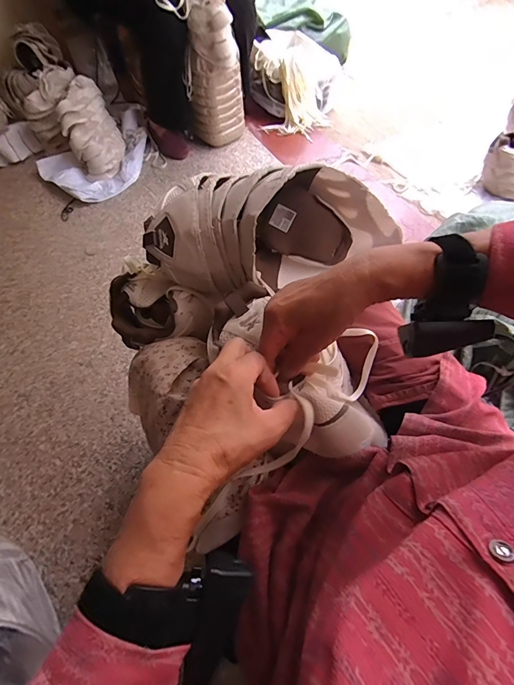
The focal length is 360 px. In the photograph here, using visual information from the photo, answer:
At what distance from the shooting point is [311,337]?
0.30 metres

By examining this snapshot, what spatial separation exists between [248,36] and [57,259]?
1002 mm

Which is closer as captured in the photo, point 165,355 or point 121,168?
point 165,355

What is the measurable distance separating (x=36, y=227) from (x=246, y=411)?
131.7 cm

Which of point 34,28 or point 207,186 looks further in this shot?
point 34,28

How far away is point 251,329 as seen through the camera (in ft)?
1.20

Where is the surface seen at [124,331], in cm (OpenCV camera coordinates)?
(-17.4, -1.5, 47.4)

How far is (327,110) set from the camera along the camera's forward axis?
1.52 metres

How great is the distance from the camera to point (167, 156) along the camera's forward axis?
1.39 meters

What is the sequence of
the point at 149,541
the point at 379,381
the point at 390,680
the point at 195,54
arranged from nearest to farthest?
the point at 390,680 → the point at 149,541 → the point at 379,381 → the point at 195,54

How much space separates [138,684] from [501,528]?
0.22 meters

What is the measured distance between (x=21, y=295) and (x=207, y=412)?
1083mm

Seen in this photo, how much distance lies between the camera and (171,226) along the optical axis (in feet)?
1.35

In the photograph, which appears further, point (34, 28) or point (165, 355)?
point (34, 28)

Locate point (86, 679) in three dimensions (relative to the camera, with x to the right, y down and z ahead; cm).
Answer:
(-8.6, 17.1, 18.3)

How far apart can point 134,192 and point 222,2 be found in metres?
0.62

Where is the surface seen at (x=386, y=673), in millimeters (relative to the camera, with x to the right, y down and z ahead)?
(65, 166, 181)

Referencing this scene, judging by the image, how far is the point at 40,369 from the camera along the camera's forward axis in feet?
3.17

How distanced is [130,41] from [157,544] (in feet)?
5.38

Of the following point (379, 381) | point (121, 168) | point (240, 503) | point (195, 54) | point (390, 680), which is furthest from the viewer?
point (121, 168)

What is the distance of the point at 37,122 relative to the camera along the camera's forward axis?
53.95 inches

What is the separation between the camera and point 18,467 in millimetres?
836

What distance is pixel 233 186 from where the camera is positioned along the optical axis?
1.372ft
